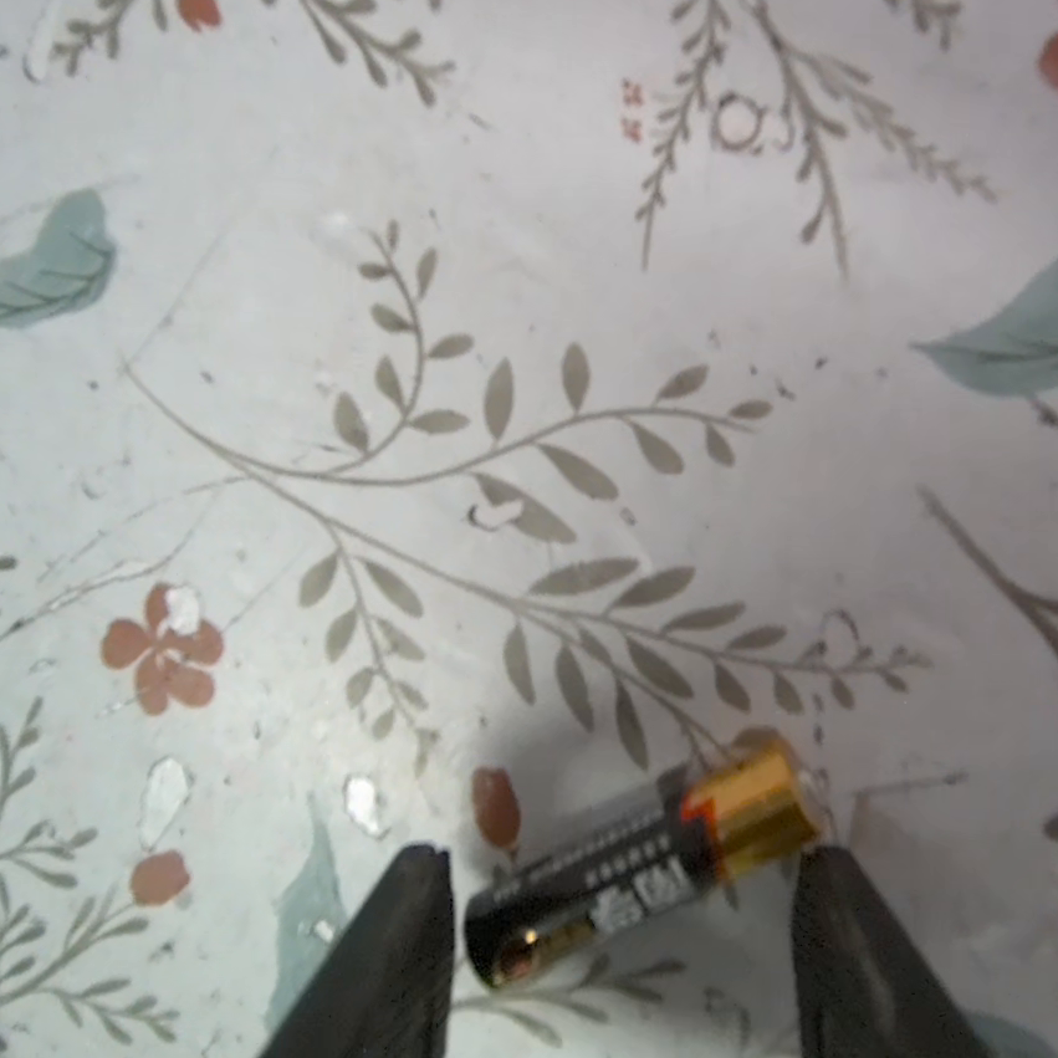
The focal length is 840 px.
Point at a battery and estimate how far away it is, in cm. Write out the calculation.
Position in the image: (726, 817)
Opposite edges: (464, 936), (802, 778)
Span in the image = √((802 − 464)² + (936 − 778)²) = 373 px
Actual span ≈ 4.4 cm
Depth = focal length × actual span / span in the image = 840 × 4.4 / 373 = 9.9 cm
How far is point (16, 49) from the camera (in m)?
0.108
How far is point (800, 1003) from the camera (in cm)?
9.4
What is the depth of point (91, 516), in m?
0.110
